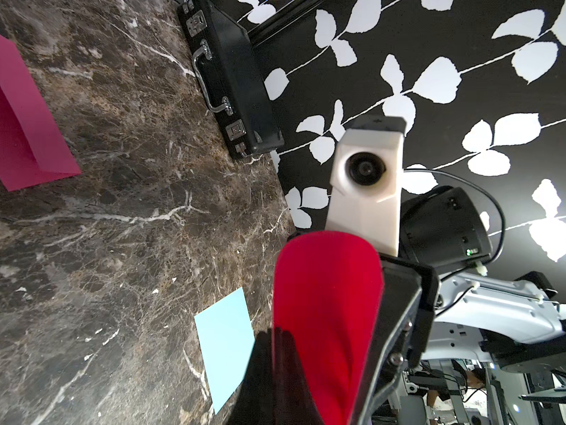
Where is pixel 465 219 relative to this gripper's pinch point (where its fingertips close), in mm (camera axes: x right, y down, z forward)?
(134, -43, 79)

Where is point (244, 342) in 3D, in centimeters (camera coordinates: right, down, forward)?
(-6.4, 19.7, 39.0)

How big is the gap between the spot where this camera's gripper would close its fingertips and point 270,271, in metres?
0.436

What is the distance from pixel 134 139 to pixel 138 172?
4.4 centimetres

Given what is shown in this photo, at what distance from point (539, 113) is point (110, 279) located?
0.873 metres

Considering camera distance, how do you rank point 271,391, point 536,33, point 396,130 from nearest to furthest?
point 271,391
point 396,130
point 536,33

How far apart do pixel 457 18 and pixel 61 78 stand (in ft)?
2.574

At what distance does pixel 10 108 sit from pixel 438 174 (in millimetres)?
797

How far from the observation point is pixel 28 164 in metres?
0.196

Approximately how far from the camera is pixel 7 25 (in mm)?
206

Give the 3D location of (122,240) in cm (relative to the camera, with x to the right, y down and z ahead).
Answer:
(-17.4, 2.8, 25.3)

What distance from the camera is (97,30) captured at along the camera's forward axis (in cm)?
28.7

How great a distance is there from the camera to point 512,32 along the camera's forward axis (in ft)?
1.770

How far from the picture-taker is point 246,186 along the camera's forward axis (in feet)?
1.736

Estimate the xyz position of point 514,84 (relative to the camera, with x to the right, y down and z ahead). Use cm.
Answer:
(53.8, -27.9, 56.0)

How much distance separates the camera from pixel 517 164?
1.945 feet

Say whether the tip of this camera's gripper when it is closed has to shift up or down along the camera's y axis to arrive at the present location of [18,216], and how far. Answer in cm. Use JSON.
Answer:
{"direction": "up", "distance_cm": 4.5}

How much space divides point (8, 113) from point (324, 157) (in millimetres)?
663

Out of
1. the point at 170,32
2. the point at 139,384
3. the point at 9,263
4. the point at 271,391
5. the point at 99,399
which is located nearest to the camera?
the point at 271,391

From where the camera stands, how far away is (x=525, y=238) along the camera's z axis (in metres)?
0.622

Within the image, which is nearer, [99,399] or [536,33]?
[99,399]

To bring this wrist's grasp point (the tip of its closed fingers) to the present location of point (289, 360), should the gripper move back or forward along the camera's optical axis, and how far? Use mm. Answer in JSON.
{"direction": "back", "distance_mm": 20}

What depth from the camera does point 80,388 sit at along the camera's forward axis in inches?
7.63

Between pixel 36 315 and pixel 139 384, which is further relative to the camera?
pixel 139 384

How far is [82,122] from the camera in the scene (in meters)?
0.244

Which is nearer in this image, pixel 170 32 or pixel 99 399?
pixel 99 399

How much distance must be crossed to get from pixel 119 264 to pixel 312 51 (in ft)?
2.313
